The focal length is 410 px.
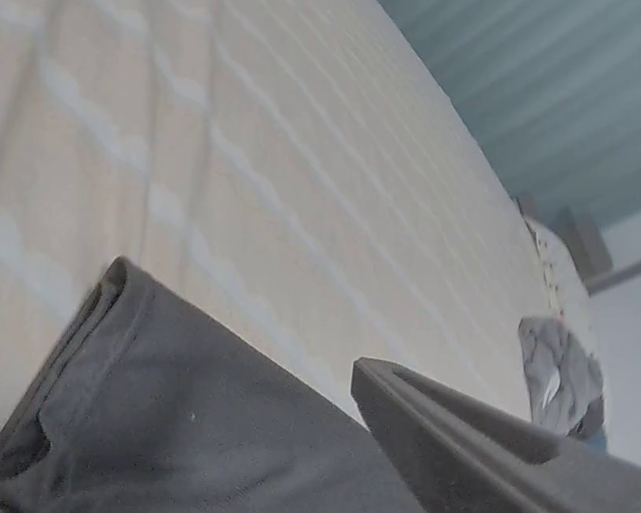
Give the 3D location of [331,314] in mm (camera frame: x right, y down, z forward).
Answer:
(8, 38, 281)

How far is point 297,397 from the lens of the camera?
21.2 cm

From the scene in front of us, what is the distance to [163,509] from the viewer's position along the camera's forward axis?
133mm

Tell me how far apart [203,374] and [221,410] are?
1.8cm

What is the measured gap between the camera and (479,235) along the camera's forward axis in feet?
2.516

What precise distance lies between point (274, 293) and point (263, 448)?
0.283 feet

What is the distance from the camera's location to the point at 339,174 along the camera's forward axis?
14.33 inches

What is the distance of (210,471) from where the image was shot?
0.507 ft

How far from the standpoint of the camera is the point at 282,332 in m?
0.234

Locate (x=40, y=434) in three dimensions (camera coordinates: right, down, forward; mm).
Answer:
(-82, 61, 107)

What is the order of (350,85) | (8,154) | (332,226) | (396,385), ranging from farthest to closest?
1. (350,85)
2. (332,226)
3. (8,154)
4. (396,385)

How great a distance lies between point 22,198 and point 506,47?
168.8 cm

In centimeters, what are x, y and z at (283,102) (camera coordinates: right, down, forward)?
(-2.6, -12.5, 32.8)

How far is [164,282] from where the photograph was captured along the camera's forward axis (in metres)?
0.174

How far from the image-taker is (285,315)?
0.787ft

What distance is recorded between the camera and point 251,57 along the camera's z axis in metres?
0.312

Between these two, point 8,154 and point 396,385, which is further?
point 8,154

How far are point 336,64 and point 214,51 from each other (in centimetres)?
25.1

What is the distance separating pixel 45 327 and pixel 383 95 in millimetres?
581

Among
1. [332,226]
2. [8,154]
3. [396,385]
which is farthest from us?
[332,226]

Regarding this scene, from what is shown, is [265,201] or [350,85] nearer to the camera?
[265,201]

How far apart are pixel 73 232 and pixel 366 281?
236 mm

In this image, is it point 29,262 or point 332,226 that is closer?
point 29,262
